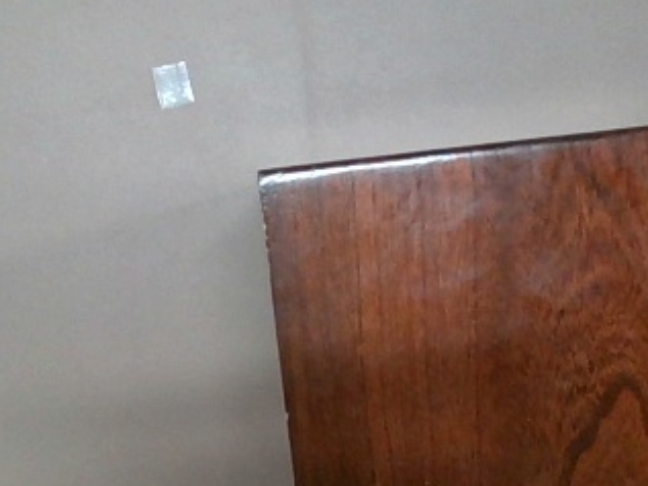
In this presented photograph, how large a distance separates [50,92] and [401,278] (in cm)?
31.8

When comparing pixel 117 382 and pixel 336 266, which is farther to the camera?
pixel 117 382

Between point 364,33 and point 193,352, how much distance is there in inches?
10.03

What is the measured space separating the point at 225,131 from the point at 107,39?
104mm

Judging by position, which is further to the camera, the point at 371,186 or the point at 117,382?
the point at 117,382

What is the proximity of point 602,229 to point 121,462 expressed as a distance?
0.374 meters

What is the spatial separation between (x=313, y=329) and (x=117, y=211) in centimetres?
24.9

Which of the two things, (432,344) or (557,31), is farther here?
(557,31)

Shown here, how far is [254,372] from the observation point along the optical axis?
565 mm

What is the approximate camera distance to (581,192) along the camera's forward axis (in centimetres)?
36.2

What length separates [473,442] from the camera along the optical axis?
365 mm

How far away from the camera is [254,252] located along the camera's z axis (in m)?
0.561

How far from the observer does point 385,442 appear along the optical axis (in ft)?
1.189

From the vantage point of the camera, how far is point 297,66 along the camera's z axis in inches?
21.93

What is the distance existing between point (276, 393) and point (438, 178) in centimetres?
26.3

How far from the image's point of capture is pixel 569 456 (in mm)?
368

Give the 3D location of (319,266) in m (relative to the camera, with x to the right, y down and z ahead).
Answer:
(-0.002, 0.011, 0.356)

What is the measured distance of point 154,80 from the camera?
1.806 feet

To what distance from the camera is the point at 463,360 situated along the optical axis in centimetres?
36.3

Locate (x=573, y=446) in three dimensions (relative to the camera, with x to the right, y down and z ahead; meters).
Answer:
(0.115, 0.094, 0.368)

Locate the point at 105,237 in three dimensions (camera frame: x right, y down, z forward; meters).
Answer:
(-0.155, -0.003, 0.554)
